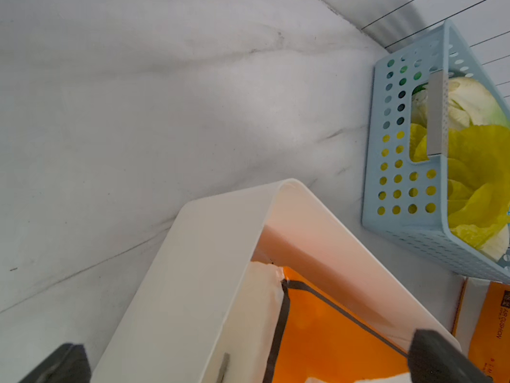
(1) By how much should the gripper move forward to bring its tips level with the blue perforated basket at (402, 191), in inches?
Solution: 8.1in.
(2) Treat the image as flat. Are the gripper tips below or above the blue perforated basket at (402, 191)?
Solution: Below.
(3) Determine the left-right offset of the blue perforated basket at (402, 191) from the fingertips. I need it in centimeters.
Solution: Right: 16.3cm.
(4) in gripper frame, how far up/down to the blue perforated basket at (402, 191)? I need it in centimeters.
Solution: Down: 6.7cm.
